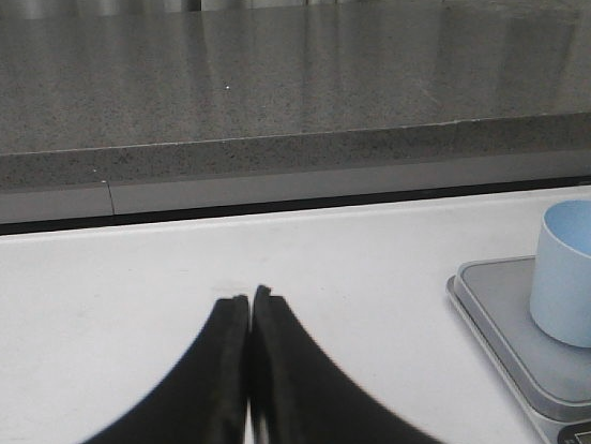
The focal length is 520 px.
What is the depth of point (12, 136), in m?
0.565
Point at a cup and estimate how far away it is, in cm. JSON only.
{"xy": [561, 286], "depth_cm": 34.3}
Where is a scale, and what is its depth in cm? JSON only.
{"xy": [546, 372], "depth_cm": 34.8}
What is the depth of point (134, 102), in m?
0.642
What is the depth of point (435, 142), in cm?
56.4
